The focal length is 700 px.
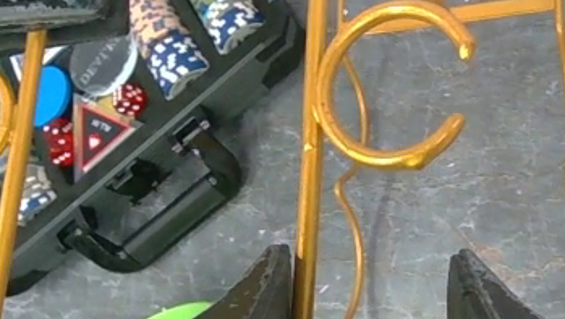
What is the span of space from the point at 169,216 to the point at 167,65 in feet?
0.37

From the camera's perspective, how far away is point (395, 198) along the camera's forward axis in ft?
1.59

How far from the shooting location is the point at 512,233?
0.44 metres

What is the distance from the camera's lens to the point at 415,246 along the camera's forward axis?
469mm

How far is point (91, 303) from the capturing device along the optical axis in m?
0.59

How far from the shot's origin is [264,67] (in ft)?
1.70

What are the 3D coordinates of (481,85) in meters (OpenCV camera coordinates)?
(0.139, -0.052, 0.475)

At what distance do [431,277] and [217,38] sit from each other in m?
0.22

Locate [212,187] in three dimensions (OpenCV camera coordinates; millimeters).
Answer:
(-49, 21, 532)

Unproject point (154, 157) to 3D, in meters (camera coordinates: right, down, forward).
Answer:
(-0.092, -0.001, 0.538)

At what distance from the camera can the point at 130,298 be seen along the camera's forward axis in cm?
57.2

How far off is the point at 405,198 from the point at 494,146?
71 mm

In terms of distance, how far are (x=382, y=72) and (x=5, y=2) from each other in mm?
360

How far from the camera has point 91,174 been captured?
0.54 meters

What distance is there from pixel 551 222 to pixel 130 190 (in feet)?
0.99

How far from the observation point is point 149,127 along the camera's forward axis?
0.53 meters

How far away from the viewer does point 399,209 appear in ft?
1.58
